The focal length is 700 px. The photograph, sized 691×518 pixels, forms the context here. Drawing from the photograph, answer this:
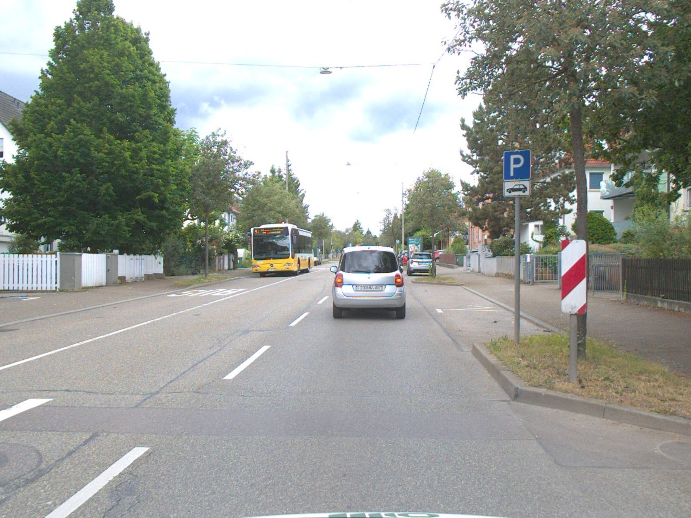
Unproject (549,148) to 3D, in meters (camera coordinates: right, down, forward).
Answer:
(11.31, -5.82, 38.59)

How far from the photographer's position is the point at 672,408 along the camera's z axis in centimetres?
628

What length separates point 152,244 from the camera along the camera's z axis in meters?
32.6

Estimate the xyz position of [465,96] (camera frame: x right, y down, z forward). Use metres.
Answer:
(1.70, -2.19, 9.84)

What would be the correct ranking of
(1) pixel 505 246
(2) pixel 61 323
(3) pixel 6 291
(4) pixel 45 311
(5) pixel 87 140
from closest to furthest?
(2) pixel 61 323
(4) pixel 45 311
(3) pixel 6 291
(5) pixel 87 140
(1) pixel 505 246

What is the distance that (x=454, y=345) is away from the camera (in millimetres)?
10940

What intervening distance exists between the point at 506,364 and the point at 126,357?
17.8 feet

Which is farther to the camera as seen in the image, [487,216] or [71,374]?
[487,216]

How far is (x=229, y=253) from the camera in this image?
52401 mm

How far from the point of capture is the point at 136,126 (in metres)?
31.2

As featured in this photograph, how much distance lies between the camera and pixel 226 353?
10.5 metres

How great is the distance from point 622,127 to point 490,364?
14.2 feet

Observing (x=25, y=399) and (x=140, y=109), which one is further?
(x=140, y=109)

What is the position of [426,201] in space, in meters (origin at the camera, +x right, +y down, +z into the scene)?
(3.90, -2.64, 33.48)

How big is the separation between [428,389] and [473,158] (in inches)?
1406

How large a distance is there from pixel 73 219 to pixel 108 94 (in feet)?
17.0

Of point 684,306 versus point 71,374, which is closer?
point 71,374

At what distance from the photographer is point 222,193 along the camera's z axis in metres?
34.9

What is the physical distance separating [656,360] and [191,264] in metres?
43.0

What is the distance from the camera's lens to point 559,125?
9357 mm

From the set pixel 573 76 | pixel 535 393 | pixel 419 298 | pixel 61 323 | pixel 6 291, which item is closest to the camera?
pixel 535 393

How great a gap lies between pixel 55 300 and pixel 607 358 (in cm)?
1691

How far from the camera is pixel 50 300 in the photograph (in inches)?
813
